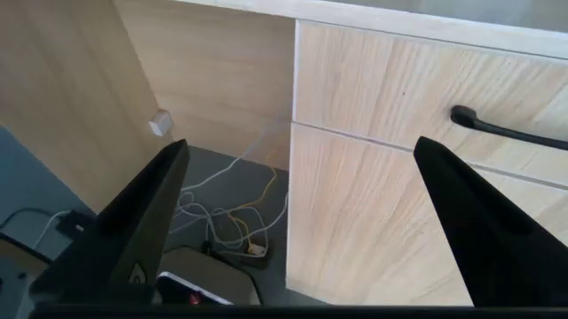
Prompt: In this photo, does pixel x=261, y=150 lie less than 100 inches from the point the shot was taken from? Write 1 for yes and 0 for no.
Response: 1

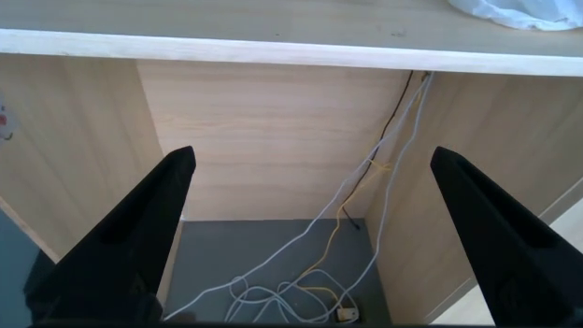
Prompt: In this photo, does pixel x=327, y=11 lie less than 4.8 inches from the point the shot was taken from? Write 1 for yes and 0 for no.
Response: 0

